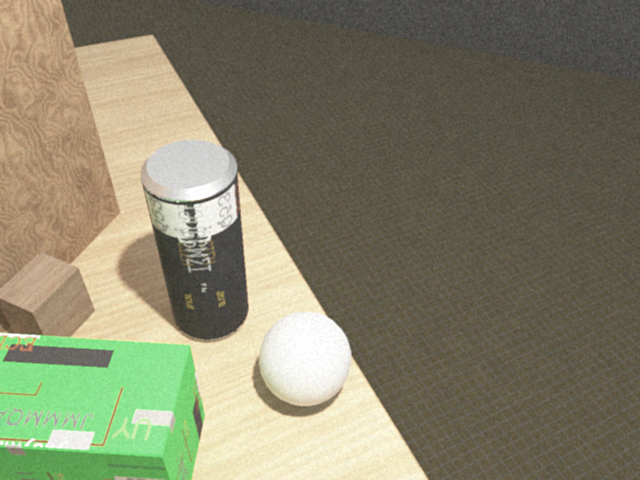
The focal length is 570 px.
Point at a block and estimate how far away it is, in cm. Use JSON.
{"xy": [46, 298], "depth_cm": 35.9}
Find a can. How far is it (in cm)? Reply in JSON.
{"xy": [198, 235], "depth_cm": 32.1}
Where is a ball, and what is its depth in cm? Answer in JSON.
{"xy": [305, 358], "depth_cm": 32.7}
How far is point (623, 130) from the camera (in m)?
2.264
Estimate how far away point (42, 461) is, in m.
0.269
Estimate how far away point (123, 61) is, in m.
0.667
